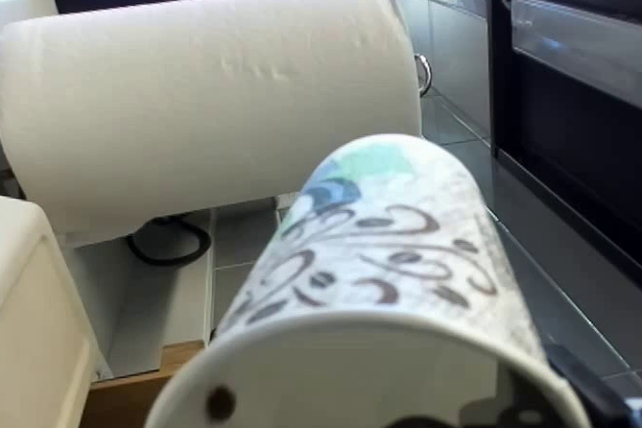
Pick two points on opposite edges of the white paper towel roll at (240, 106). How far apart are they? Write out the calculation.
Actual span ≈ 27.7 cm
Opposite edges: (0, 138), (417, 84)
Span in the image = √((417 − 0)² + (138 − 84)²) = 420 px
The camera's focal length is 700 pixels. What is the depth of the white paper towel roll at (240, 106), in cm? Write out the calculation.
Distance from the camera = focal length × actual span / span in the image = 700 × 27.7 / 420 = 46.2 cm
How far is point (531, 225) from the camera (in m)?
1.035
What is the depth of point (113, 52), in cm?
47.0
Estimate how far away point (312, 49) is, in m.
0.479
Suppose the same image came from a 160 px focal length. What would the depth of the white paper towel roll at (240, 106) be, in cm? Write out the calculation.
Distance from the camera = focal length × actual span / span in the image = 160 × 27.7 / 420 = 10.6 cm
